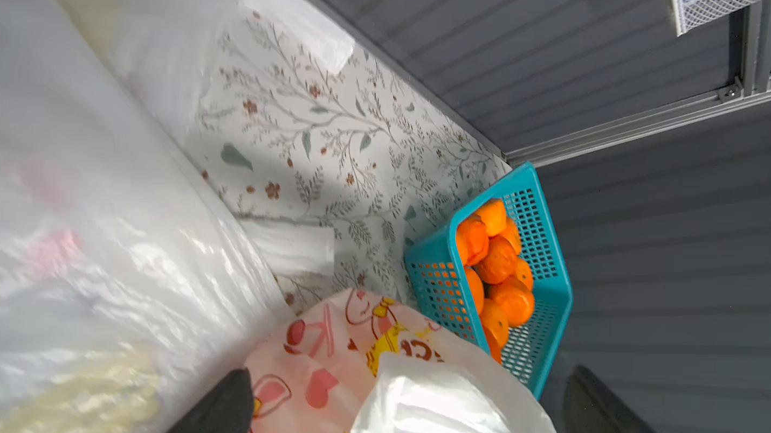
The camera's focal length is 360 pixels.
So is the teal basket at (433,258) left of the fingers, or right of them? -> I'd say right.
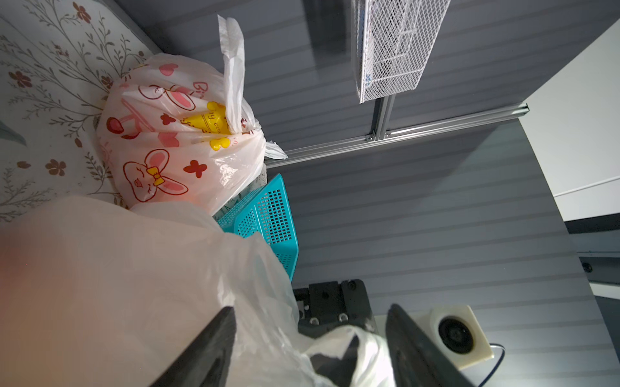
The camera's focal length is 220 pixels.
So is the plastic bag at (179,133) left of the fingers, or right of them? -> I'd say left.
